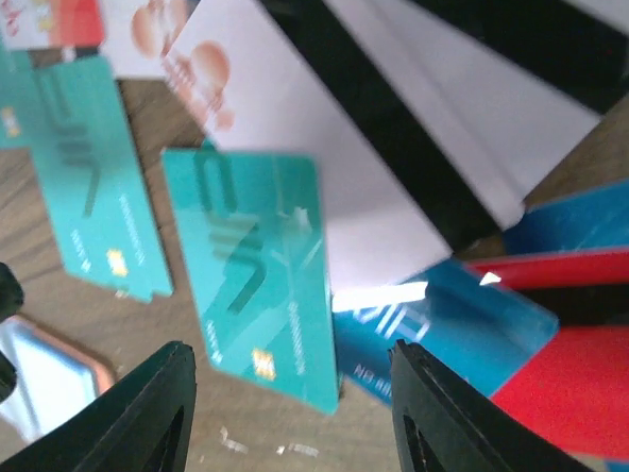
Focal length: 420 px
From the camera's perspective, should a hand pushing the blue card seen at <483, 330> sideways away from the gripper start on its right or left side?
Left
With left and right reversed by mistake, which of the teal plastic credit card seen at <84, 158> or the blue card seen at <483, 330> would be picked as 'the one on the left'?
The blue card
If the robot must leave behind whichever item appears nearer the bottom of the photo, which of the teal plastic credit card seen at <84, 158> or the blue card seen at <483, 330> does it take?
The teal plastic credit card
